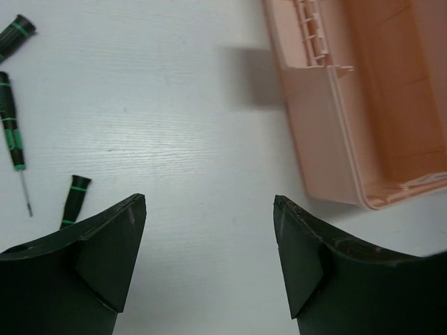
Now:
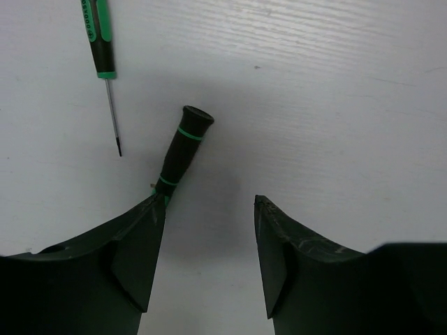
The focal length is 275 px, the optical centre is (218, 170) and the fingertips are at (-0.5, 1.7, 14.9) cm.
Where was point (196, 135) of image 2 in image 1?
[83, 188]
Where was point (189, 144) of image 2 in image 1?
[79, 194]
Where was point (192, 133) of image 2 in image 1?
[80, 187]
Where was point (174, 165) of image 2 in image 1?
[71, 210]
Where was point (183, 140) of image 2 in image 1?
[75, 193]
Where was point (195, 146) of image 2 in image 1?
[84, 195]
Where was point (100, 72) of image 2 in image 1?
[16, 165]
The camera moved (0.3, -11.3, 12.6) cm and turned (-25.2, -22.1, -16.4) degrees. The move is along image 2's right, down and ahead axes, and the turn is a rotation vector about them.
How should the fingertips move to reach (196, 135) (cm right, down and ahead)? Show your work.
Same point in image 1: (83, 188)
Lens distortion: small
Corrected for the turn = (83, 188) rotated by (25.2, 22.1, 16.4) degrees = (210, 42)
Disparity in y = 42 − 135 = -93 px
Pixels from centre = 42 − 170 = -128 px
Depth = (focal length × move down − pixels from centre × move ahead) / disparity = (275 × (-11.3) − (-128) × 12.6) / (-93) = (-3107.5 − (-1612.8)) / (-93) = -1494.7 / (-93) = 16.1 cm
Right of the camera = (x − centre x) × depth / focal length = (196 − 218) × 16.1 / 275 = -1.3 cm
Down from the camera = (y − centre y) × depth / focal length = (135 − 170) × 16.1 / 275 = -2.0 cm
From the fingertips = (right, down, depth) − fingertips = (-1.3, -2.0, 16.1) − (-0.5, 1.7, 14.9) = (-0.8, -3.7, 1.2) cm
Between the fingers? no
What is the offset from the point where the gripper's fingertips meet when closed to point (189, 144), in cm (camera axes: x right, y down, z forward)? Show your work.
Same point in image 1: (79, 194)
Lens distortion: small
Corrected for the turn = (79, 194) rotated by (25.2, 22.1, 16.4) degrees = (206, 48)
Disparity in y = 48 − 144 = -96 px
Pixels from centre = 48 − 170 = -122 px
Depth = (focal length × move down − pixels from centre × move ahead) / disparity = (275 × (-11.3) − (-122) × 12.6) / (-96) = (-3107.5 − (-1537.2)) / (-96) = -1570.3 / (-96) = 16.4 cm
Right of the camera = (x − centre x) × depth / focal length = (189 − 218) × 16.4 / 275 = -1.7 cm
Down from the camera = (y − centre y) × depth / focal length = (144 − 170) × 16.4 / 275 = -1.6 cm
From the fingertips = (right, down, depth) − fingertips = (-1.7, -1.6, 16.4) − (-0.5, 1.7, 14.9) = (-1.2, -3.3, 1.5) cm
Between the fingers? no
